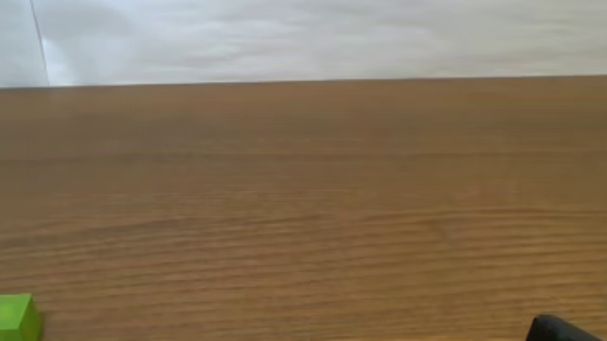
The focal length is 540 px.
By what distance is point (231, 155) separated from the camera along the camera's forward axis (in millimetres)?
493

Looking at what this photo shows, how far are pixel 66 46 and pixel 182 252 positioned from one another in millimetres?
348

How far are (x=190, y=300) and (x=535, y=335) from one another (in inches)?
10.55

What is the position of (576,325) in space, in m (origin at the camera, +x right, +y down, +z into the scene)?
(0.161, 0.093, 0.335)

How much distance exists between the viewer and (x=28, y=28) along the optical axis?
578 millimetres

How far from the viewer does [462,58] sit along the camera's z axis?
65.2cm

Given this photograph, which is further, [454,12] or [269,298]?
[454,12]

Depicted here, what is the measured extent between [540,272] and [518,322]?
5.4 centimetres

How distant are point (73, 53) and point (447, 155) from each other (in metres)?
0.42

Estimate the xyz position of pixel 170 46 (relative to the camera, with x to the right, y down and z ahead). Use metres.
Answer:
(-0.152, -0.141, 0.607)

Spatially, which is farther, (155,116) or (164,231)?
(155,116)

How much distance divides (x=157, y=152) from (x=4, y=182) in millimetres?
135

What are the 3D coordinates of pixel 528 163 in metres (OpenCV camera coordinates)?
(0.197, -0.006, 0.495)

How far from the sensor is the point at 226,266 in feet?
1.20

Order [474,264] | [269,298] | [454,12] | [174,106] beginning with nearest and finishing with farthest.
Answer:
[269,298] < [474,264] < [174,106] < [454,12]

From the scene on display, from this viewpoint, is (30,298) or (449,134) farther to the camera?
(449,134)

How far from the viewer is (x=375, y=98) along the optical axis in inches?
23.97

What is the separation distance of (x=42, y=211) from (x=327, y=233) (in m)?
0.23

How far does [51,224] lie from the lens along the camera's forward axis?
0.40m

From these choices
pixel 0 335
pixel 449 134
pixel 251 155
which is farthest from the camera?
pixel 449 134

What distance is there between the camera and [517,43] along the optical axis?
64.8cm

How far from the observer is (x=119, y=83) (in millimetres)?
624

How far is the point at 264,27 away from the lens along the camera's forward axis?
0.61 meters
